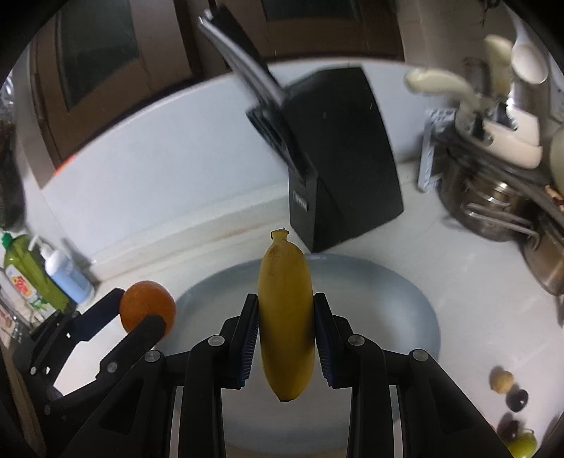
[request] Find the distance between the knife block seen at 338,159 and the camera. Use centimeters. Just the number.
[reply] 21.5
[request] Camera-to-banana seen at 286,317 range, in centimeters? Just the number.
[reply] 10.1
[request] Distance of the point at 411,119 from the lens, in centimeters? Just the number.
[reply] 30.9
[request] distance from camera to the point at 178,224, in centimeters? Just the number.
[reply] 33.4
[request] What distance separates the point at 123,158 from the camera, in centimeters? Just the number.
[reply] 24.3
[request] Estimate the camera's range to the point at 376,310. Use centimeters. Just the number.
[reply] 21.1
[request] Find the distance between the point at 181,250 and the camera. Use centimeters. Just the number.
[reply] 35.7
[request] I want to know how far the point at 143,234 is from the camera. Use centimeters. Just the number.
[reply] 33.1
